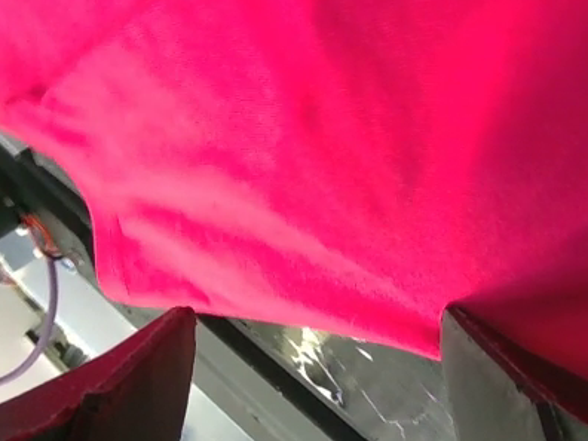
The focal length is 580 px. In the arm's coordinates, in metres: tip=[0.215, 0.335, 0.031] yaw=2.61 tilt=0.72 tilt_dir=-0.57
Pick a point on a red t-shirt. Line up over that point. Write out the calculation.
Red t-shirt: at (345, 106)
Where the gripper would land: (361, 275)
Offset right in the image ~ -0.009 m
Offset up in the image ~ 0.051 m
Image right, in the arm's axes = (cos(yaw), sin(yaw)) = (cos(2.61), sin(2.61)) = (-0.862, 0.507)
Image up, in the arm's axes = (-sin(yaw), cos(yaw)) = (-0.507, -0.862)
Move = offset right * image right + offset up * image up = -0.009 * (-0.862, 0.507) + 0.051 * (-0.507, -0.862) = (-0.018, -0.049) m
Target = tip + move = (0.215, 0.335) + (-0.018, -0.049) = (0.197, 0.286) m
Distance to move = sqrt((-0.018)**2 + (-0.049)**2) = 0.052 m
Lined up to begin with (within 0.02 m)? 0.052 >= 0.02, so no
